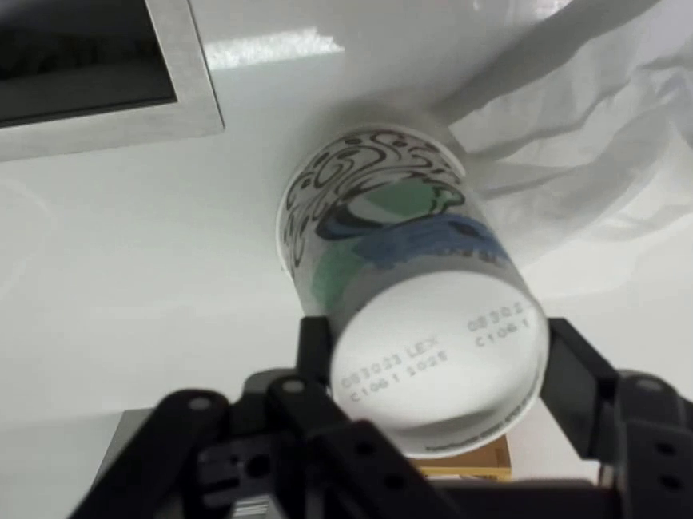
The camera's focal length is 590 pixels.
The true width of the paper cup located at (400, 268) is 54 mm.
